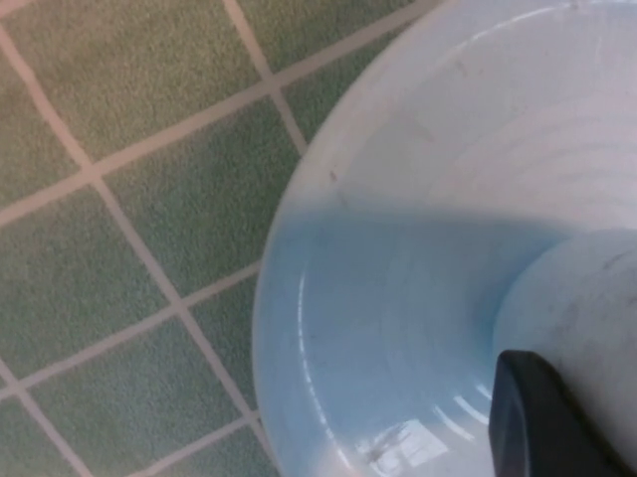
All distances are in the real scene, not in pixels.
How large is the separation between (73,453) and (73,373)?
2.7 cm

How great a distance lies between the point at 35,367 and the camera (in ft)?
0.564

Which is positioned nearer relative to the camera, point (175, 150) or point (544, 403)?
point (544, 403)

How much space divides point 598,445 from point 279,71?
0.114 meters

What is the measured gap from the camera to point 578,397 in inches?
3.95

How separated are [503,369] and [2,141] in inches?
5.14

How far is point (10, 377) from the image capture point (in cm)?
17.2

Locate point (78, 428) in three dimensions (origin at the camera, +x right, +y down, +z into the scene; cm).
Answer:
(-7.1, 5.4, 17.9)

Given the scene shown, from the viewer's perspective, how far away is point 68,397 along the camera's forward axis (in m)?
0.176

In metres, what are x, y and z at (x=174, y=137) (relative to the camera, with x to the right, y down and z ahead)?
(-0.038, -0.028, 0.158)

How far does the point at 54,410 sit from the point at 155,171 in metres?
0.077

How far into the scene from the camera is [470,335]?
16.7 centimetres

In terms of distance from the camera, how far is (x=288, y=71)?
6.17 inches

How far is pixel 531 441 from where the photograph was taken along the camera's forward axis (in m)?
0.085

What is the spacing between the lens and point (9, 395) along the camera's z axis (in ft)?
0.569

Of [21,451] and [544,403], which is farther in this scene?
[21,451]

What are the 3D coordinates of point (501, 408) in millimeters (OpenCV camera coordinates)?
(33, 30, 113)

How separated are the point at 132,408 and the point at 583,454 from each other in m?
0.135

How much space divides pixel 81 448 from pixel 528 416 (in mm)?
140

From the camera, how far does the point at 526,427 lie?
0.090 metres
